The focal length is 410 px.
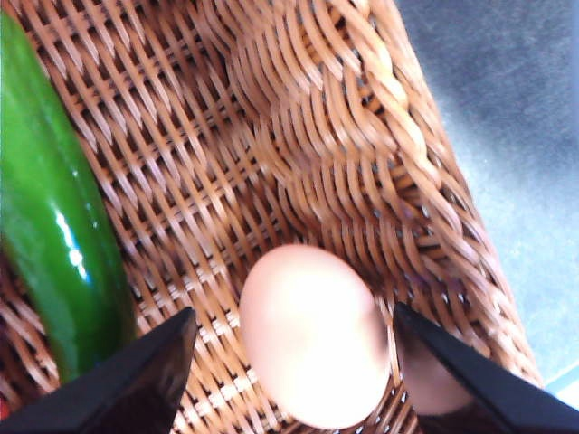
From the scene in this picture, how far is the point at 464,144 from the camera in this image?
17.3 centimetres

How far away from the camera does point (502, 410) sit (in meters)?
0.072

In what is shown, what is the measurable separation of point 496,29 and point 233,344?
164mm

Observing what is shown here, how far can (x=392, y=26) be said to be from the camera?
0.097 meters

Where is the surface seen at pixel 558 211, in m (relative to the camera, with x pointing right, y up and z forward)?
(0.117, 0.002, 0.188)

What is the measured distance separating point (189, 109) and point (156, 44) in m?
0.022

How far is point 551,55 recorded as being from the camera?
0.177 meters

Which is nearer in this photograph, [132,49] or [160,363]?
[160,363]

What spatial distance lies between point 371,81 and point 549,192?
0.426ft

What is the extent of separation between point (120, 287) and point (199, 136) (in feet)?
0.182

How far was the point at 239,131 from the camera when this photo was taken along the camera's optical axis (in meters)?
0.142

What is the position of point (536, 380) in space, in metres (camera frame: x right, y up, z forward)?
(0.069, -0.048, 0.121)

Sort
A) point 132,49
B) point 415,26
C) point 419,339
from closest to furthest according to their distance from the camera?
point 419,339 → point 132,49 → point 415,26

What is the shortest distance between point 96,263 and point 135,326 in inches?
0.98

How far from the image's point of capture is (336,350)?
0.391 ft

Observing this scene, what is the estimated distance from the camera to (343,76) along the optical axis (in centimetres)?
10.6

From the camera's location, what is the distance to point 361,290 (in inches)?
4.94

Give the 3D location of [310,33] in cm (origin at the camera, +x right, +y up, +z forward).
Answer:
(0.2, 4.7, 10.6)

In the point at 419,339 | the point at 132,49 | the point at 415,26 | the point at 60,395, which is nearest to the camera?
the point at 60,395

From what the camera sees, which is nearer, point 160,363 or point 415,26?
point 160,363

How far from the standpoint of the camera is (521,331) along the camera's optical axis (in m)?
0.118

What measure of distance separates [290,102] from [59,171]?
6.6 centimetres
